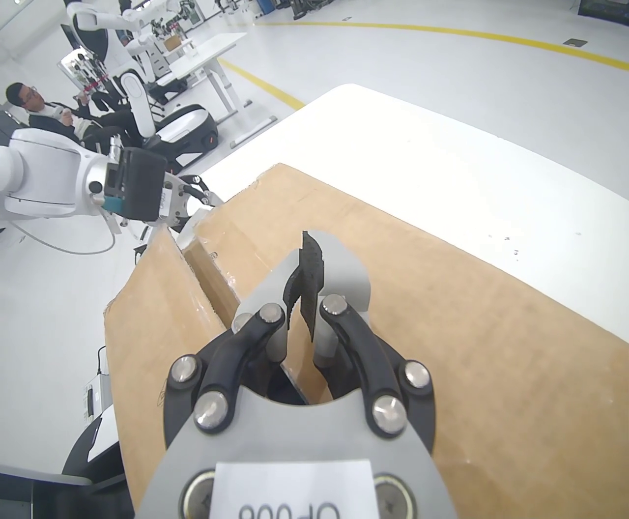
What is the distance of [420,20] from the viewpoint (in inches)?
83.11

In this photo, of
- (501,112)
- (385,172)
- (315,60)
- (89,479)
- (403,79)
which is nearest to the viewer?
(385,172)

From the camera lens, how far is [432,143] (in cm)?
40.3

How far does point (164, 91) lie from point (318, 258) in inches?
176.36

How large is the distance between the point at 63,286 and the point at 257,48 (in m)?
3.868

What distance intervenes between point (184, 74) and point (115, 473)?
2.105m

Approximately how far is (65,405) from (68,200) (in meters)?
1.622

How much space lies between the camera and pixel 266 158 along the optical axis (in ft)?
1.930

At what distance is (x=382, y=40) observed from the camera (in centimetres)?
213.6

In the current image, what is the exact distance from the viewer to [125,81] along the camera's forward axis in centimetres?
159.7

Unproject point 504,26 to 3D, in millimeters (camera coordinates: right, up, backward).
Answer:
(1600, 1784, -1610)

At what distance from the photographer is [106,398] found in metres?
1.054

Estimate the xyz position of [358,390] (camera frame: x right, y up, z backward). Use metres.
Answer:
(0.015, -0.038, -0.063)

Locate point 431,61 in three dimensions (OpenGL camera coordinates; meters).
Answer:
(0.963, 1.426, -1.660)

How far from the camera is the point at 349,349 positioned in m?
0.073

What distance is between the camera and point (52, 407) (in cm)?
118.3

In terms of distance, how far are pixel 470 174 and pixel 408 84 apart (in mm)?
1729

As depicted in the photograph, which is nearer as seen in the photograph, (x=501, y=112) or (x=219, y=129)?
(x=501, y=112)

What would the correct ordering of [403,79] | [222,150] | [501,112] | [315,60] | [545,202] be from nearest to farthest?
[545,202] < [501,112] < [403,79] < [222,150] < [315,60]

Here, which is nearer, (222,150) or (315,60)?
(222,150)

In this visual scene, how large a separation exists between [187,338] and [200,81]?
449.3cm

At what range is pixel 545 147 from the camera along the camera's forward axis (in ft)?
3.283

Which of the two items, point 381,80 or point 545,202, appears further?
point 381,80
